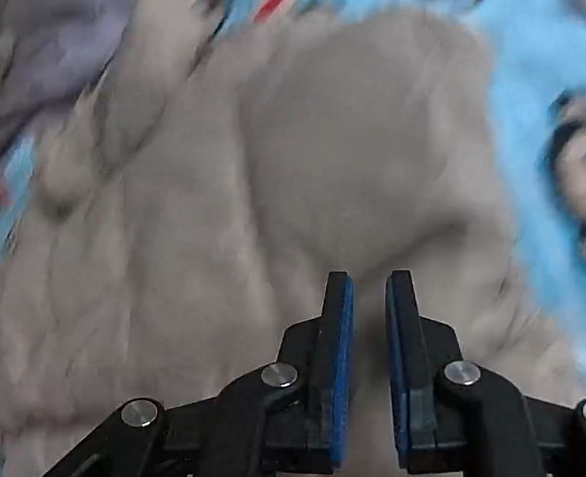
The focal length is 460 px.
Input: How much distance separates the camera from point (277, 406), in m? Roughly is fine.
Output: Estimated at 0.07 m.
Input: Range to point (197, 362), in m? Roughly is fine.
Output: The depth is 0.19 m.
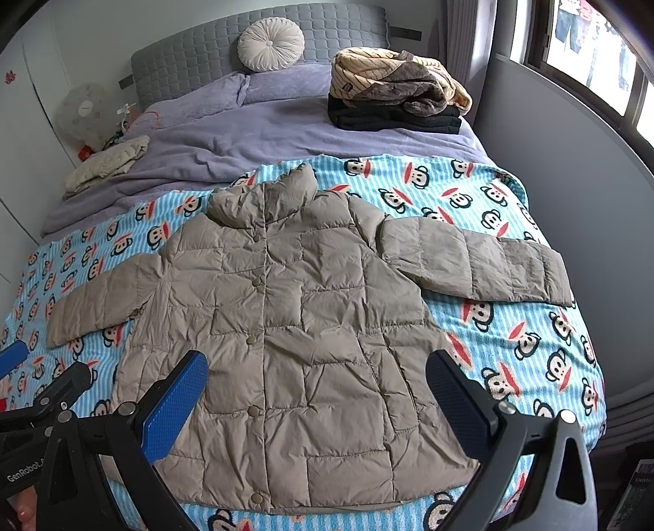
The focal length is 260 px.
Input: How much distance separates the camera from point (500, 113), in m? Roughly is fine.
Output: Estimated at 0.93 m.
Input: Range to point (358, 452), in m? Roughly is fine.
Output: The depth is 0.25 m.
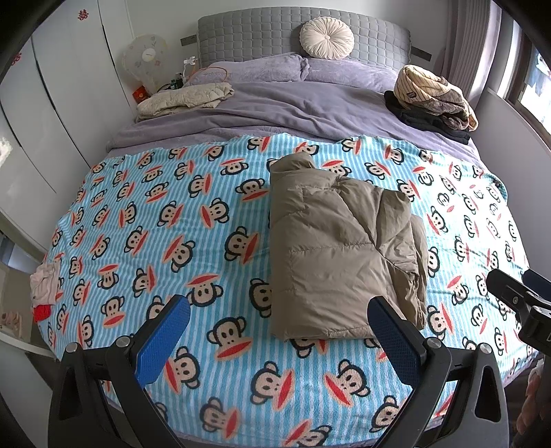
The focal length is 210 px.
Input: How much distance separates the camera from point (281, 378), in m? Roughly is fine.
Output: Estimated at 0.30 m.
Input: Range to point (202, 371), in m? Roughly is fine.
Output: The depth is 0.30 m.
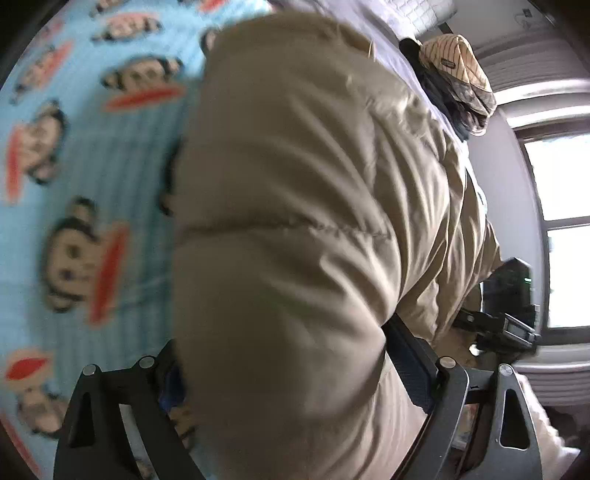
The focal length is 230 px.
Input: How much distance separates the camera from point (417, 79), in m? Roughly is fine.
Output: Estimated at 0.45 m.
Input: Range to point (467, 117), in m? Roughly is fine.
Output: The depth is 0.49 m.
